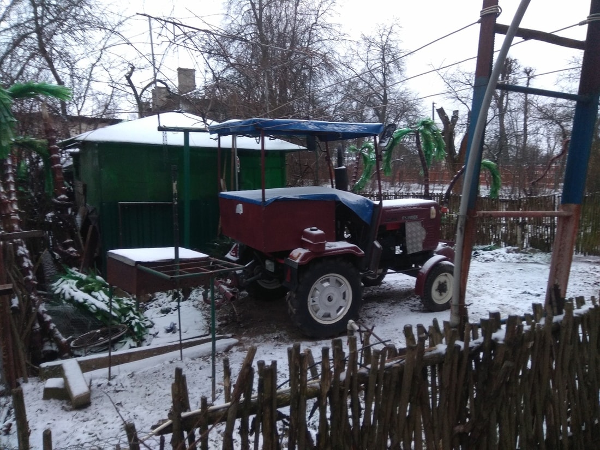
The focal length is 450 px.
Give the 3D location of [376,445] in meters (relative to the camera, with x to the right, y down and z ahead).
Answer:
(0.39, 1.14, 2.34)

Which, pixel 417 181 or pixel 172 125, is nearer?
pixel 172 125

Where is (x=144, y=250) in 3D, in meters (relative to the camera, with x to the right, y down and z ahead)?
(-1.56, 0.25, 4.52)

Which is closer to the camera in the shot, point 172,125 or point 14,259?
point 14,259

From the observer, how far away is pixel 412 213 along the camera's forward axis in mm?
6410

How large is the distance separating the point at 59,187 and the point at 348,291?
4997 mm

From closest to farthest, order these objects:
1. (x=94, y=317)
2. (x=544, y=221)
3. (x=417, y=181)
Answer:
1. (x=94, y=317)
2. (x=544, y=221)
3. (x=417, y=181)

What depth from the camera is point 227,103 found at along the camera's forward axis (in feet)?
33.3

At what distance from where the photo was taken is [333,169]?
7016 mm

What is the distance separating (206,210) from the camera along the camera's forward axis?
326 inches

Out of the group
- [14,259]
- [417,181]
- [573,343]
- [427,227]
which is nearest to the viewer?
[573,343]

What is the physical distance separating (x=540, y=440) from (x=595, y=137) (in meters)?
13.4

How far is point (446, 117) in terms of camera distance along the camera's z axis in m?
15.6

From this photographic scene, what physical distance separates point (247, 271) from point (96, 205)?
318 centimetres

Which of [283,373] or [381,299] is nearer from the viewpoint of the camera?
[283,373]

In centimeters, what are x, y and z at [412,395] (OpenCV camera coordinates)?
(60, 91, 240)

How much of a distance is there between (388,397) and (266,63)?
31.7ft

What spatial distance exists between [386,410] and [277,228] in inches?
117

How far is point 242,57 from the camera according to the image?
10.8 m

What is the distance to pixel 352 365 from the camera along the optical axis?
223 centimetres

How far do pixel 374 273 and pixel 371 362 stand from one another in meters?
3.70

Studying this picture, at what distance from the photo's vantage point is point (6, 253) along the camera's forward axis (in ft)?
13.2

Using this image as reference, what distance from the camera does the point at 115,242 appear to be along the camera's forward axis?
7.54 m
